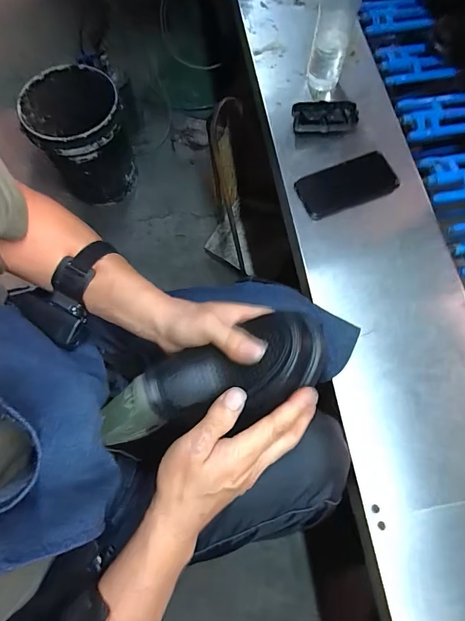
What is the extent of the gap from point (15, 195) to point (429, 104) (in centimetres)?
78.4

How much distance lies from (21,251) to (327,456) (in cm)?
41.6

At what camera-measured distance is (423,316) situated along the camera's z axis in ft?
1.865

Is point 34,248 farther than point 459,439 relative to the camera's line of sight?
No

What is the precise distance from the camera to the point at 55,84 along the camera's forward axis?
1.280 m

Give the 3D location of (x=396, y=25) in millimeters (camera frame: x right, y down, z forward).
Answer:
(370, -641, 828)

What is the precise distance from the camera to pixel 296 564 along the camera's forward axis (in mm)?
1100

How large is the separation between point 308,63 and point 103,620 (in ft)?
2.722

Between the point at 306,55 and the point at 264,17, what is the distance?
151 mm

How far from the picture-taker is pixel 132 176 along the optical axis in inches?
55.67

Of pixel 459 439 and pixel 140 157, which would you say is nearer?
pixel 459 439

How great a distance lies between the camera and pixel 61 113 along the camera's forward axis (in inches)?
52.87

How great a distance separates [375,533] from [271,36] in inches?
34.99

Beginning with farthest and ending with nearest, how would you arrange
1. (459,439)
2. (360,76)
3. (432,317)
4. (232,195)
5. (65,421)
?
1. (232,195)
2. (360,76)
3. (432,317)
4. (459,439)
5. (65,421)

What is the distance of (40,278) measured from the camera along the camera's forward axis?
0.390m

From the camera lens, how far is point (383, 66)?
30.31 inches

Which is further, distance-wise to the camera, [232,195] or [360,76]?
[232,195]

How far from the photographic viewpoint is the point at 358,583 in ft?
3.919

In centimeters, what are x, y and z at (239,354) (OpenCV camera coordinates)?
(0.6, 3.8, 31.9)

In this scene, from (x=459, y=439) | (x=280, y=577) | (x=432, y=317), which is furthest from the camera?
(x=280, y=577)

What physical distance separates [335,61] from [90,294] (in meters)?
0.582

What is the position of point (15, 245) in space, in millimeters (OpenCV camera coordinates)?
(-218, -65, 370)

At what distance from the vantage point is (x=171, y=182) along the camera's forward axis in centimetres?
158.2
